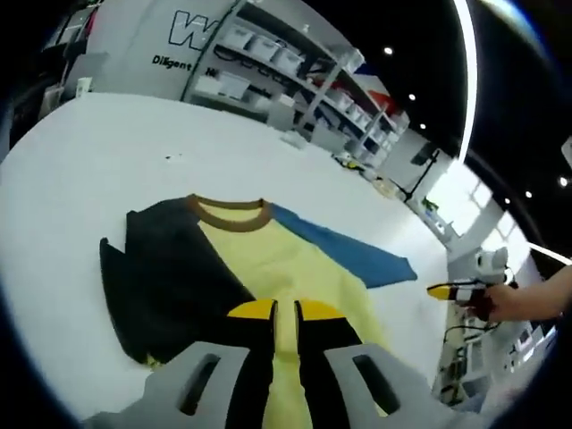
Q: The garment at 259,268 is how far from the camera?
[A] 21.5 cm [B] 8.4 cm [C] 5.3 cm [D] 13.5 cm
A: A
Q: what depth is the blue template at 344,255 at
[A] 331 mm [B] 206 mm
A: A
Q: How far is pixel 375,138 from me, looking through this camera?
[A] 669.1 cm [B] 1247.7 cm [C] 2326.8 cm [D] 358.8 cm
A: D
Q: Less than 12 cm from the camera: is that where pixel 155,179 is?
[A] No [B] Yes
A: A
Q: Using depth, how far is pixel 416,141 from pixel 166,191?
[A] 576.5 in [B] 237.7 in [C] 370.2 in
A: B
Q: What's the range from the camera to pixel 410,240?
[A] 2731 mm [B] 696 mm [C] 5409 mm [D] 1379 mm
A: B
